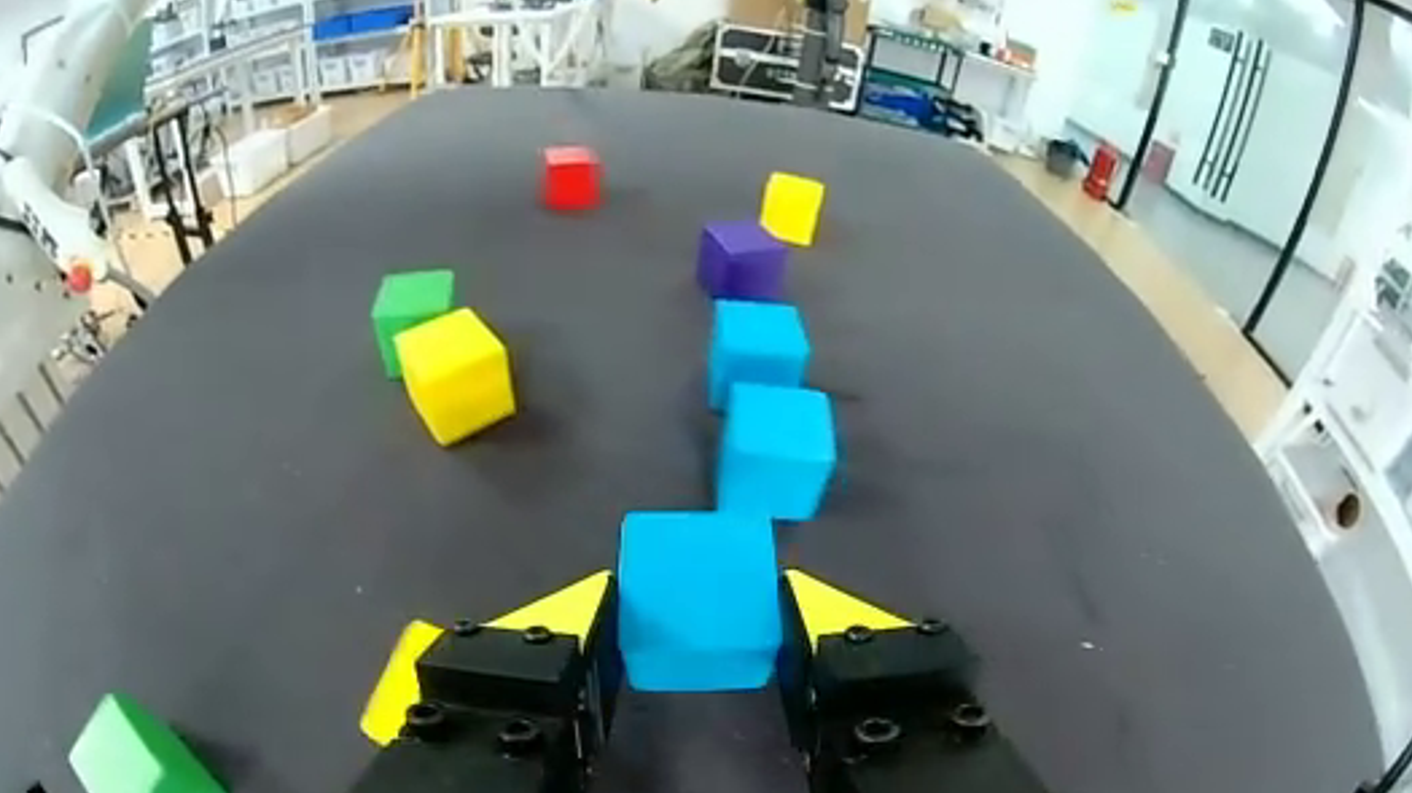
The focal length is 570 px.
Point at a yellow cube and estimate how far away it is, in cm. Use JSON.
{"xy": [453, 364], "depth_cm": 16.7}
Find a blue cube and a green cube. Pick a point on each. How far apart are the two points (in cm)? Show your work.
Blue cube: at (775, 447), depth ≈ 15.9 cm
Green cube: at (412, 297), depth ≈ 19.1 cm
Offset in the image plane ≈ 14.0 cm
Depth offset = 19.1 - 15.9 = 3.2 cm
Straight-line distance = √(offset in the image plane² + depth offset²) = √(14.0² + 3.2²) = 14.4 cm
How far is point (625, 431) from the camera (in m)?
0.196
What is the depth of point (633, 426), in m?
0.198
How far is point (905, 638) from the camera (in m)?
0.072
